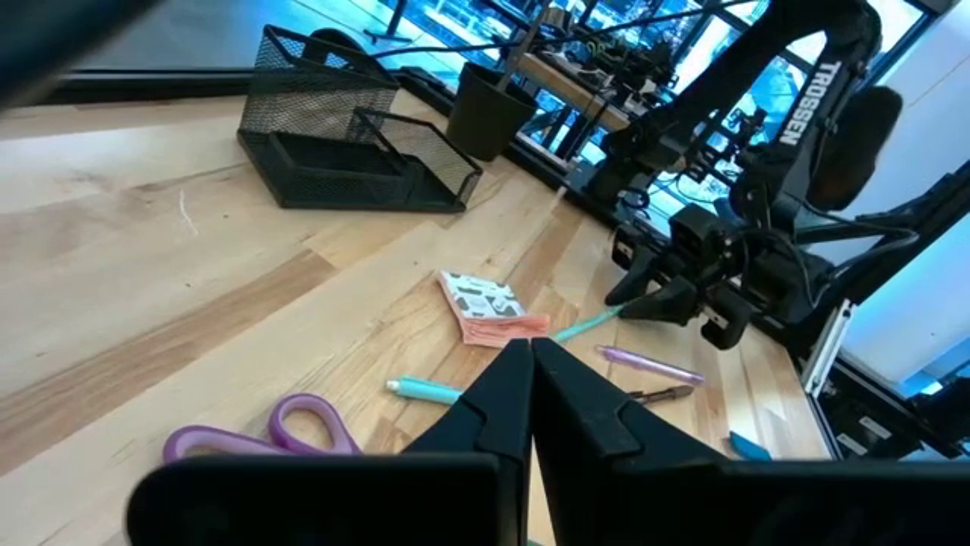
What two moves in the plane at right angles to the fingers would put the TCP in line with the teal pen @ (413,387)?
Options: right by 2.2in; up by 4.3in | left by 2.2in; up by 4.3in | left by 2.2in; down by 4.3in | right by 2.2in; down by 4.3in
left by 2.2in; down by 4.3in
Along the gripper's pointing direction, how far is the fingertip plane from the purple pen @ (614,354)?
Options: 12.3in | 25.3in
12.3in
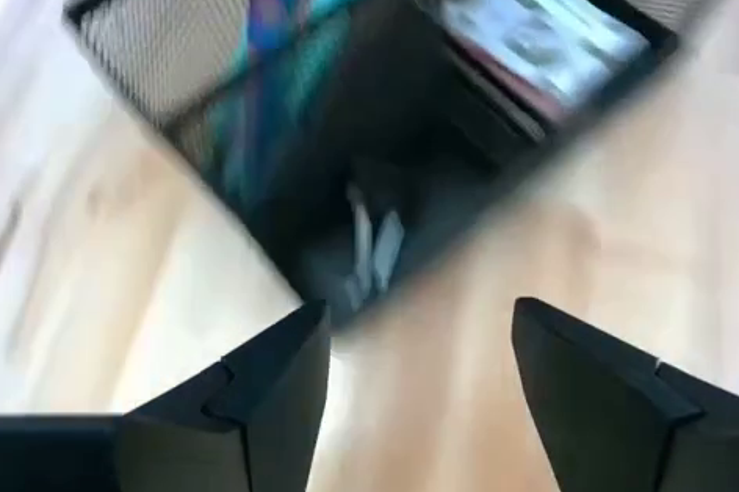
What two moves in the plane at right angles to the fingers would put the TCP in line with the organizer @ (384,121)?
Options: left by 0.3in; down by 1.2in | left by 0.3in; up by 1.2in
left by 0.3in; up by 1.2in
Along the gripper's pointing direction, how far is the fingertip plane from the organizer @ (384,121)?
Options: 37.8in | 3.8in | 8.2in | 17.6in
3.8in
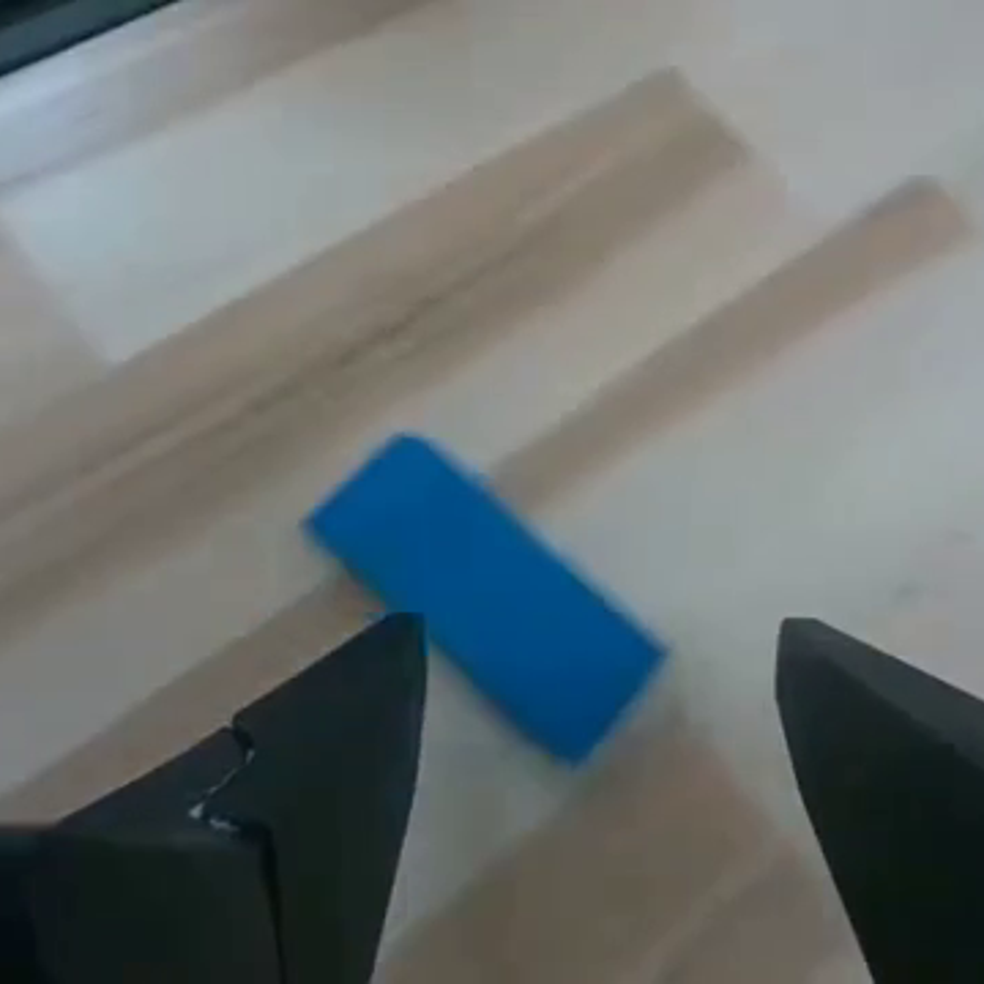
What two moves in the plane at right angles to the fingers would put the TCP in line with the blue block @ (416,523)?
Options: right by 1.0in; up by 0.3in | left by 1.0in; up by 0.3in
left by 1.0in; up by 0.3in
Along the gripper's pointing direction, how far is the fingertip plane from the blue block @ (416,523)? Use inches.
0.8in
